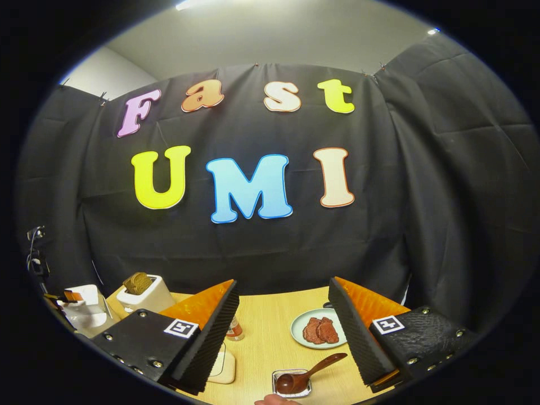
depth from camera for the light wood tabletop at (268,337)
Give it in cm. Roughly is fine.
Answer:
39 centimetres.
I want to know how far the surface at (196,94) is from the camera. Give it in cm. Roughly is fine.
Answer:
73 centimetres.
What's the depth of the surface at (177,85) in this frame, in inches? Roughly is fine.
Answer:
28 inches.
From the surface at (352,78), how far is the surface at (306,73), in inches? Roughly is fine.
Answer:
13 inches.
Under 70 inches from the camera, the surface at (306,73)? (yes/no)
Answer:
Yes.
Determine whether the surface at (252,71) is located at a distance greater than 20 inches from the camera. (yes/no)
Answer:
Yes.
